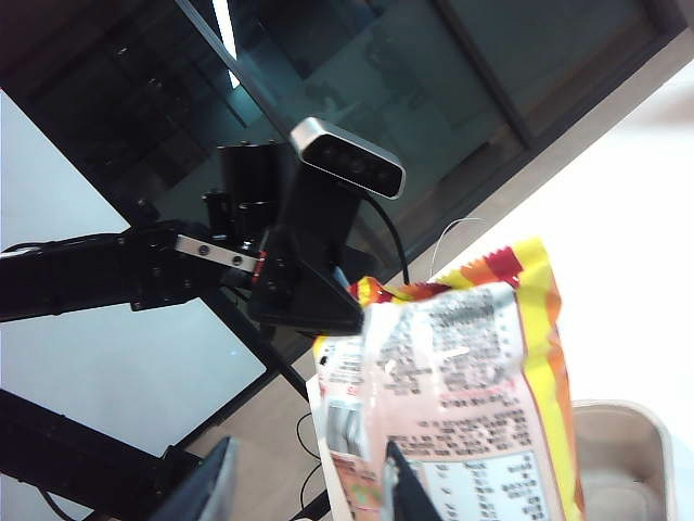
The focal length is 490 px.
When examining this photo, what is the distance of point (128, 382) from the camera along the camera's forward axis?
3.492 ft

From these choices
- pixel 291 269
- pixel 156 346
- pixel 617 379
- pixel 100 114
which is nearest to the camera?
pixel 291 269

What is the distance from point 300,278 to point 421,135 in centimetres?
275.0

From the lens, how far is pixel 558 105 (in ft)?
9.742

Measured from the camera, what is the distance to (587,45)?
2.908 meters

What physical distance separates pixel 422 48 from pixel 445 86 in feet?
0.805

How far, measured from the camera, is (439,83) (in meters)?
2.841

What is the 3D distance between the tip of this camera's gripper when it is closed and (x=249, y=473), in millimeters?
2290

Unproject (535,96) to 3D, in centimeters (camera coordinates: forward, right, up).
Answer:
(293.4, 107.7, 96.3)

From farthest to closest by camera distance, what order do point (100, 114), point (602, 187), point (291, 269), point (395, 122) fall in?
1. point (395, 122)
2. point (100, 114)
3. point (602, 187)
4. point (291, 269)

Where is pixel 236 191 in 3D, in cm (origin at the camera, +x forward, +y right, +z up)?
(36.5, -8.6, 5.0)

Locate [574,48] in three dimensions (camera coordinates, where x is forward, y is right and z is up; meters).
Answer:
(2.901, 1.293, 1.232)

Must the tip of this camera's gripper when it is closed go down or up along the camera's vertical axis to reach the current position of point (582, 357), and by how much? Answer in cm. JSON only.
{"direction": "down", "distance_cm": 4.8}

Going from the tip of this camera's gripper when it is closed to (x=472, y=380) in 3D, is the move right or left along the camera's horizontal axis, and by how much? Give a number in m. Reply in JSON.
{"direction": "right", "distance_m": 0.053}

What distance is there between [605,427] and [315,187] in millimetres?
237

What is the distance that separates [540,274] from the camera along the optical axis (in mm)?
175

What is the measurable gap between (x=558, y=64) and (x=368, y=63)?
1.137 metres

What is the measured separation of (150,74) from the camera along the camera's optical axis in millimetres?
2545

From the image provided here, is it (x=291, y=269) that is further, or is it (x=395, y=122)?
(x=395, y=122)

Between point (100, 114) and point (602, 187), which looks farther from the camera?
point (100, 114)

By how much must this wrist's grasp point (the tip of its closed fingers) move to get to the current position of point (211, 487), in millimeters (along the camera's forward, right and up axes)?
(-12, -15, -1)

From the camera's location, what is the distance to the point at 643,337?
40.3 centimetres

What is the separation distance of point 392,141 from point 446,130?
1.094 ft

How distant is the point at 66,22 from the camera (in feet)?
7.980

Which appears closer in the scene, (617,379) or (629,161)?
(617,379)

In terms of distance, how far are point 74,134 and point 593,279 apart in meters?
2.737

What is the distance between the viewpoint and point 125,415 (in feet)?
3.535
